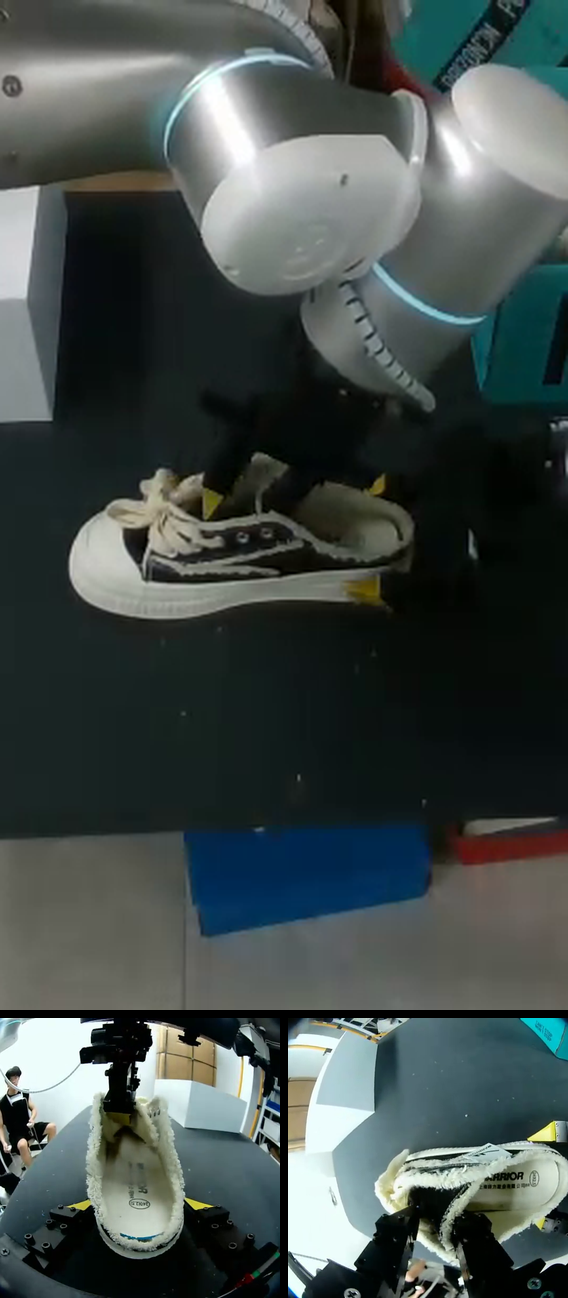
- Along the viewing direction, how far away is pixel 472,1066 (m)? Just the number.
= 0.139
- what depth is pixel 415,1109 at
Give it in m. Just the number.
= 0.195
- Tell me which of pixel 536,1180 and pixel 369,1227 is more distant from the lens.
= pixel 369,1227
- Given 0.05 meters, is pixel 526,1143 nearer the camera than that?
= no
